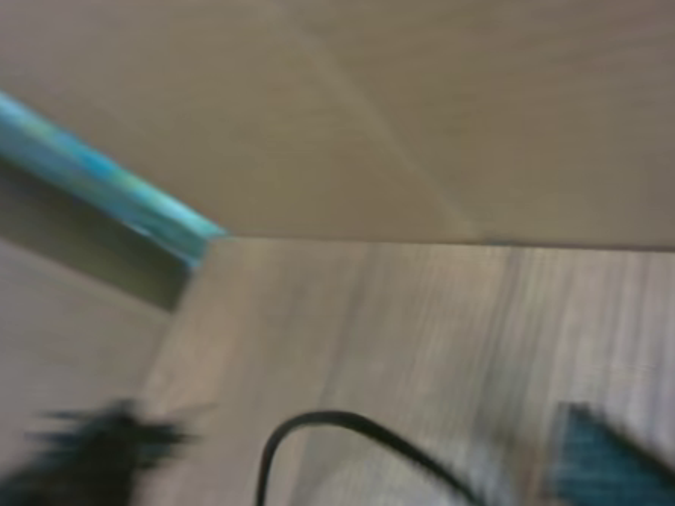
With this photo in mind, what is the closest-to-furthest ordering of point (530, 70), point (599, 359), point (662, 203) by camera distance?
point (530, 70) < point (662, 203) < point (599, 359)

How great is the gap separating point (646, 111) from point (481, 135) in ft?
0.165

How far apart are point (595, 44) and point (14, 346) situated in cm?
34.1

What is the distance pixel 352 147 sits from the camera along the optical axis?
0.201 meters

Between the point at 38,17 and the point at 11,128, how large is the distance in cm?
14.2

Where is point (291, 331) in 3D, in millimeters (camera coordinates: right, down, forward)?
(-26, 46, 292)

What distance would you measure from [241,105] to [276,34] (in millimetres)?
52

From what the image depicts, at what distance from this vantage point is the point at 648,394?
170mm

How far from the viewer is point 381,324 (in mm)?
255

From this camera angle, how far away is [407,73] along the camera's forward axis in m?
0.149

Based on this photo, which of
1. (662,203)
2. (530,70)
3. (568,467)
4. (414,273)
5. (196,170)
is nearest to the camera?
(568,467)

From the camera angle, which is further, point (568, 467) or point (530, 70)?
point (530, 70)

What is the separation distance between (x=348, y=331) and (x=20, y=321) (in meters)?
0.205

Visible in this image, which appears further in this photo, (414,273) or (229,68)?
(414,273)

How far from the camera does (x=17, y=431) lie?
0.310 meters

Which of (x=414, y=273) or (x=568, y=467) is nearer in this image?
(x=568, y=467)

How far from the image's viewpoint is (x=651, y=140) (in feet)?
0.458

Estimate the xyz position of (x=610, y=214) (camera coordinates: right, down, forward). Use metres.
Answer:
(0.103, -0.015, 0.181)

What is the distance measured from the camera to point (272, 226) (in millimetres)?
319

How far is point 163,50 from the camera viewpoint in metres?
0.181

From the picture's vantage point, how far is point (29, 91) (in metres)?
0.257

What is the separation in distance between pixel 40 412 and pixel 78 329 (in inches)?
2.15

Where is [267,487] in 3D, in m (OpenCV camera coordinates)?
(-0.035, 0.120, 0.256)
